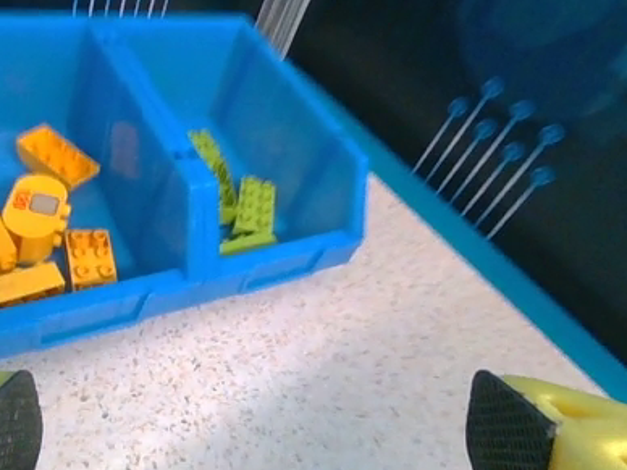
how far forward must the claw go to be level with the blue bin seen at (122, 84) -> 385 mm
Looking at the image, how far left or right of the fingertips is the blue bin seen at (122, 84)? -> left 102 mm
